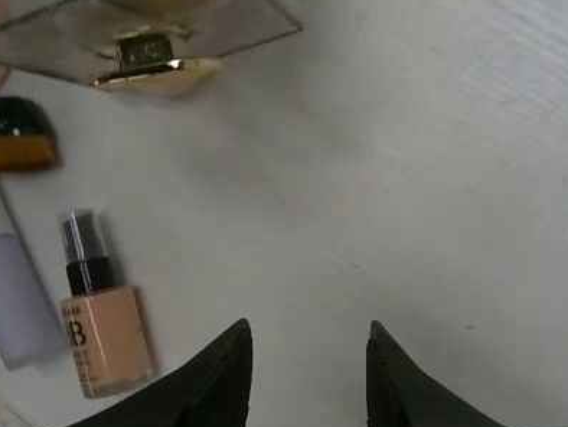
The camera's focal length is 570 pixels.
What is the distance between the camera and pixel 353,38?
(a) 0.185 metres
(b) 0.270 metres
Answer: b
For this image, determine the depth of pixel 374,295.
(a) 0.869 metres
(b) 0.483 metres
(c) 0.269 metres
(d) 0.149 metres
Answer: c
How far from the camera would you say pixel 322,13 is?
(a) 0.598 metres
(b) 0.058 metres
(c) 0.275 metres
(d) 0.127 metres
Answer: c
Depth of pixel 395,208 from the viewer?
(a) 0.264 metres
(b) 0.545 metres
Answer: a
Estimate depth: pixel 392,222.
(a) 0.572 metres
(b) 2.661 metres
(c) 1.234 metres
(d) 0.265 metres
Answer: d
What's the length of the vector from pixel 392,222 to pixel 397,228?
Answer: 0.003 metres
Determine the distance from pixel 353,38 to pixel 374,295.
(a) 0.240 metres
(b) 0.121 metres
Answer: b
